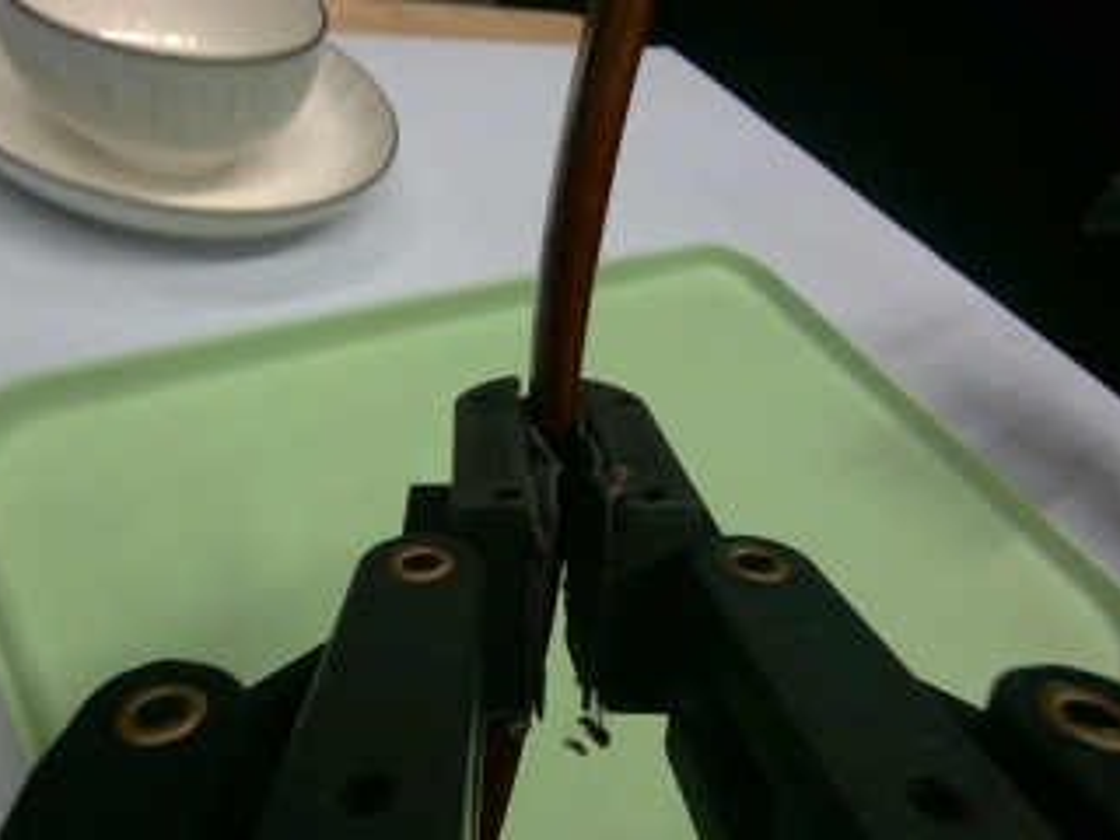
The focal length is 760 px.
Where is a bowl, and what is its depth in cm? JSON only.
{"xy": [169, 78], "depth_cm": 24.4}
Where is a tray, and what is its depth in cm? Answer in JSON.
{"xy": [169, 484], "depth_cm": 21.8}
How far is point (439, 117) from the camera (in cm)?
42.7
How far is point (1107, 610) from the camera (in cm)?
32.0
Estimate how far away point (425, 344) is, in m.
0.292
